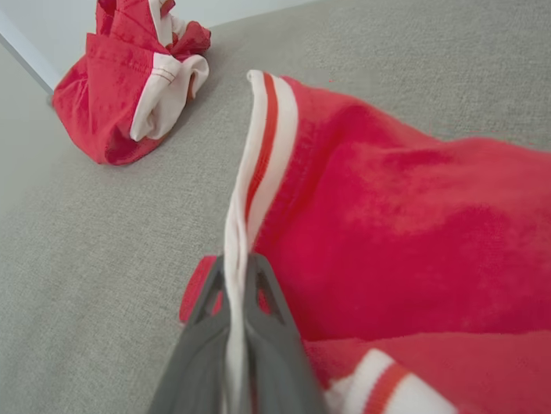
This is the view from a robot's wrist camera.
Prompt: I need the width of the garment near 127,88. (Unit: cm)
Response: About 9.0cm across.

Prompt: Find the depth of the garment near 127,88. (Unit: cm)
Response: That's 29.2cm.

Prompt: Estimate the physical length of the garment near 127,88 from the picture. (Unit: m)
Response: Around 0.144m, longest side.

